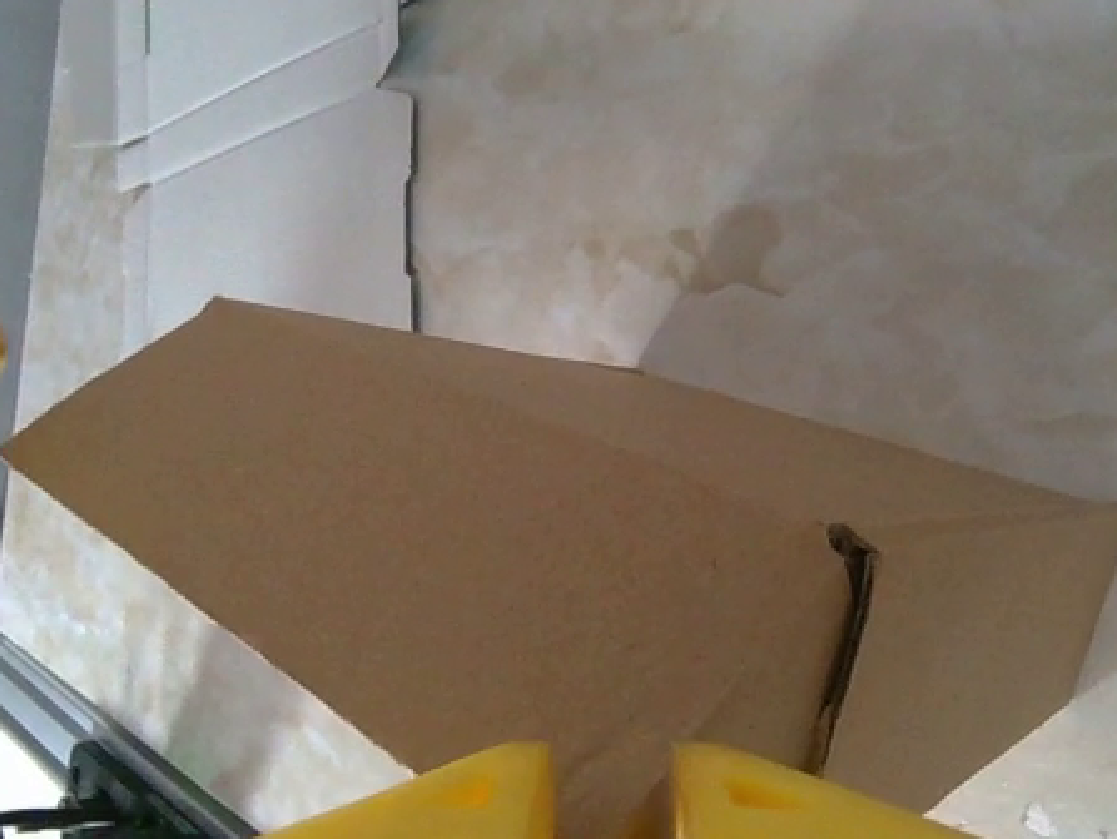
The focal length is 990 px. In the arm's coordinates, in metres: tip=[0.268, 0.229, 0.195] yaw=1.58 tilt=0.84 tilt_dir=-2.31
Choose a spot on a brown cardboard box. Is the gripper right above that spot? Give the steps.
Brown cardboard box: at (489, 547)
Where the gripper would land: (830, 711)
Error right in the picture ≈ -0.038 m
Error up in the picture ≈ 0.021 m
Picture right, in the arm's axes = (cos(yaw), sin(yaw)) = (cos(1.58), sin(1.58)) = (-0.009, 1.000)
Picture up, in the arm's axes = (-sin(yaw), cos(yaw)) = (-1.000, -0.009)
Move = error right × picture right + error up × picture up = -0.038 × (-0.009, 1.000) + 0.021 × (-1.000, -0.009) = (-0.021, -0.038) m
New position = tip + move = (0.268, 0.229) + (-0.021, -0.038) = (0.247, 0.191) m
Distance to move = √((-0.021)² + (-0.038)²) = 0.043 m
Lined up (within 0.02 m)? 0.043 ≥ 0.02, so no
